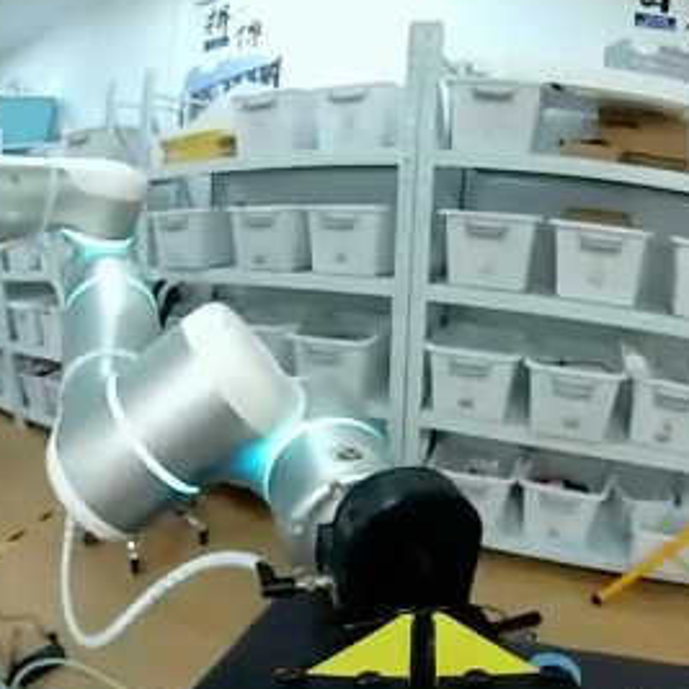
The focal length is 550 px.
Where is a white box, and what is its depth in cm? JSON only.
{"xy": [486, 243], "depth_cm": 152.6}
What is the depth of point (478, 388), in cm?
169.3
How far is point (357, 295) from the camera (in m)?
2.095
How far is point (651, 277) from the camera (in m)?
1.633
